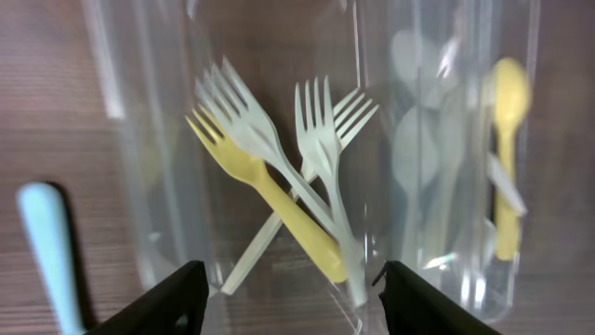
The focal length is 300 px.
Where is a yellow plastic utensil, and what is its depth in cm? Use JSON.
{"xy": [244, 167], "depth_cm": 20.3}
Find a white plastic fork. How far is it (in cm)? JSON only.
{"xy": [317, 135], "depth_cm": 21.1}
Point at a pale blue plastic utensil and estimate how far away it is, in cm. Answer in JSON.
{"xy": [40, 203], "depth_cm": 18.7}
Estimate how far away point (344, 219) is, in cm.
22.8
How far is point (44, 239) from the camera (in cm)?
19.1
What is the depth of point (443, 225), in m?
0.244
